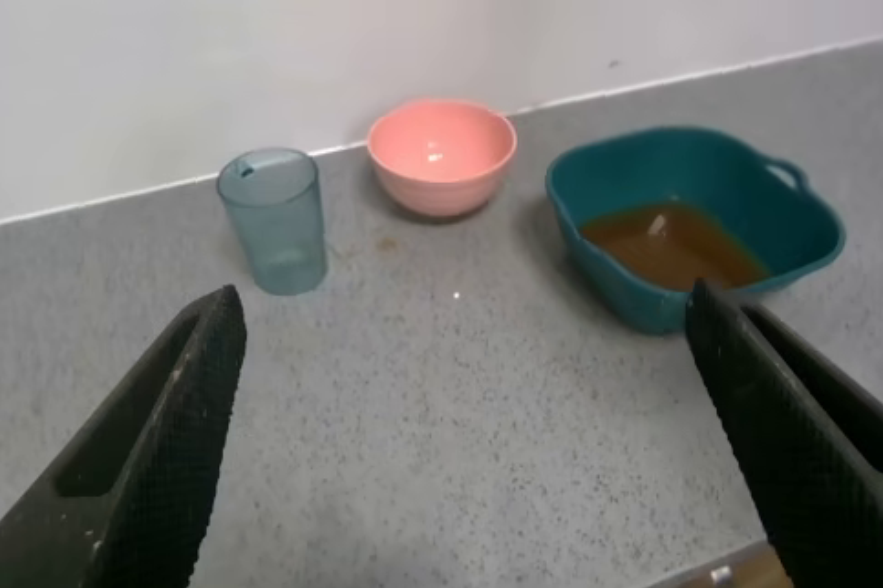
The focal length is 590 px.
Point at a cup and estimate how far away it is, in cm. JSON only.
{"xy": [273, 221], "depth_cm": 48.2}
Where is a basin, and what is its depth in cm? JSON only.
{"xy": [697, 225], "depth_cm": 57.9}
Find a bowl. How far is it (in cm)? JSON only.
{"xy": [441, 156], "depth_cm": 64.1}
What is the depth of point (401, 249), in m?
0.588
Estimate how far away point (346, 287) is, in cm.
55.6
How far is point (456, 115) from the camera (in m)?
0.631
